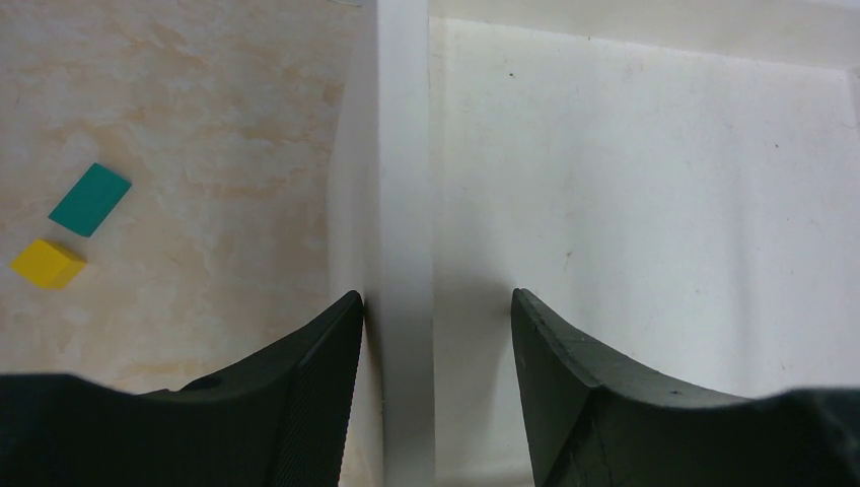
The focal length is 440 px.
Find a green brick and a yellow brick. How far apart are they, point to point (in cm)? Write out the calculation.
Green brick: pixel (99, 190), depth ≈ 32.0 cm
Yellow brick: pixel (49, 264), depth ≈ 29.4 cm
Difference in the image plane ≈ 5.5 cm
Depth difference = 32.0 - 29.4 = 2.6 cm
Distance = √(difference in the image plane² + depth difference²) = √(5.5² + 2.6²) = 6.1 cm
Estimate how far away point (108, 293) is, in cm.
32.2
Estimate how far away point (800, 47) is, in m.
0.19
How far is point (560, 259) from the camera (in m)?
0.16
